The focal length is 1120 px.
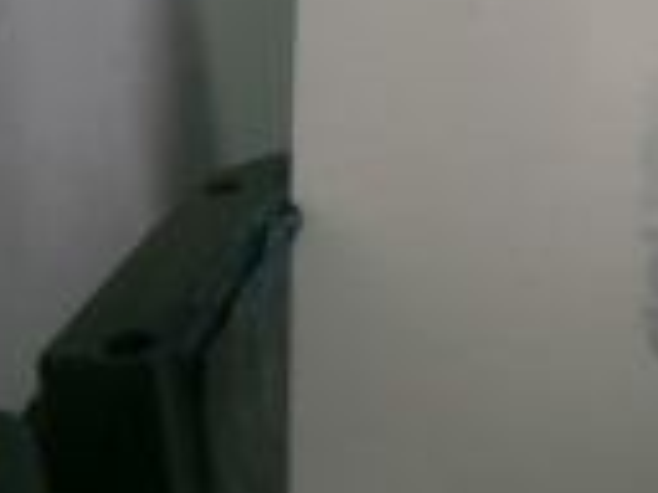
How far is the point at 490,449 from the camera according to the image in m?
0.087

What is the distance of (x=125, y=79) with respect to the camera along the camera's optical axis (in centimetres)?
13.6

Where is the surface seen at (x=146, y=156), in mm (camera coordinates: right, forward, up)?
(-20, 136, 10)

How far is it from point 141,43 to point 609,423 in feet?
0.258

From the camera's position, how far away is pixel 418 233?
8.8 centimetres

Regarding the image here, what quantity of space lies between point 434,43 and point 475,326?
2.2 cm

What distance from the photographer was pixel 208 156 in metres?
0.142

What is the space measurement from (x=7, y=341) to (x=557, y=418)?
0.195ft

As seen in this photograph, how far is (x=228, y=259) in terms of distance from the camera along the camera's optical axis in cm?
8.2

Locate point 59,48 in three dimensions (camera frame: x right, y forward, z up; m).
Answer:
(-0.029, 0.131, 0.022)

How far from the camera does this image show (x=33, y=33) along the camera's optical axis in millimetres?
129

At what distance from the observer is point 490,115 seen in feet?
0.284

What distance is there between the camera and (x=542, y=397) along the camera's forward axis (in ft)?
0.282

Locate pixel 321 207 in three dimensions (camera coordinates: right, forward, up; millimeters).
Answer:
(0, 90, 3)

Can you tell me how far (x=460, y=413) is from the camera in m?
0.088
